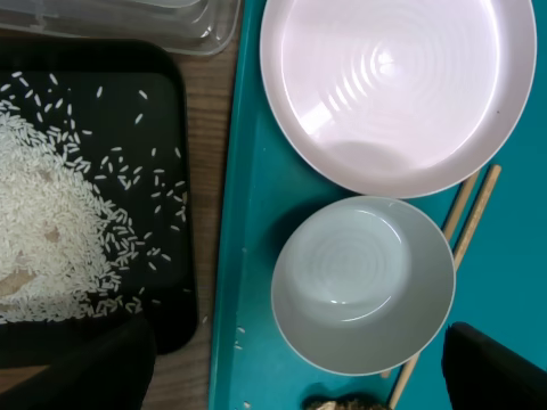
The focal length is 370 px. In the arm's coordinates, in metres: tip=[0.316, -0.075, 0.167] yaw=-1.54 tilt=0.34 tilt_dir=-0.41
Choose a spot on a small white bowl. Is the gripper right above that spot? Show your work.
Small white bowl: at (364, 280)
Going straight down, the gripper lands at: (263, 217)
Offset right in the image ≈ 0.074 m
Offset up in the image ≈ -0.049 m
Image right, in the arm's axes = (cos(yaw), sin(yaw)) = (cos(-1.54), sin(-1.54)) = (0.031, -1.000)
Image up, in the arm's axes = (-sin(yaw), cos(yaw)) = (1.000, 0.031)
Move = offset right × image right + offset up × image up = 0.074 × (0.031, -1.000) + (-0.049) × (1.000, 0.031) = (-0.047, -0.076) m
Target = tip + move = (0.316, -0.075) + (-0.047, -0.076) = (0.269, -0.151) m
Distance to move = √((-0.047)² + (-0.076)²) = 0.089 m
Lined up (within 0.02 m)? 0.089 ≥ 0.02, so no
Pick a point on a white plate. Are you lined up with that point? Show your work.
White plate: at (397, 75)
Going straight down, the gripper lands at: (263, 217)
Offset right in the image ≈ 0.092 m
Offset up in the image ≈ 0.098 m
Image right, in the arm's axes = (cos(yaw), sin(yaw)) = (cos(-1.54), sin(-1.54)) = (0.031, -1.000)
Image up, in the arm's axes = (-sin(yaw), cos(yaw)) = (1.000, 0.031)
Move = offset right × image right + offset up × image up = 0.092 × (0.031, -1.000) + 0.098 × (1.000, 0.031) = (0.101, -0.089) m
Target = tip + move = (0.316, -0.075) + (0.101, -0.089) = (0.417, -0.164) m
Distance to move = √(0.101² + (-0.089)²) = 0.135 m
Lined up (within 0.02 m)? 0.135 ≥ 0.02, so no
